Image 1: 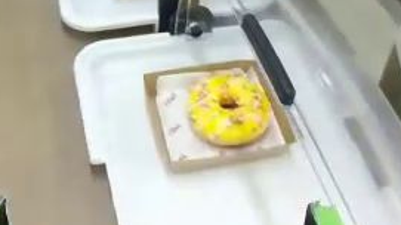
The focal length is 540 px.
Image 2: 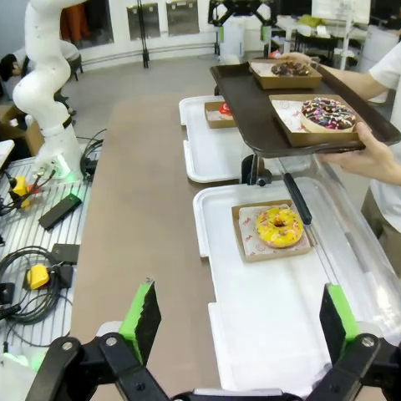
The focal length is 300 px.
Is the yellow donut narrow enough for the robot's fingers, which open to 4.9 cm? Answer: no
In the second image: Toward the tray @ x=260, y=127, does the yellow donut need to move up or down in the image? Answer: up
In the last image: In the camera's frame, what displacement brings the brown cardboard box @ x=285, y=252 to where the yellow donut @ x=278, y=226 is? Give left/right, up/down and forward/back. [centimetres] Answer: 0.9 left, 4.9 up and 3.5 forward
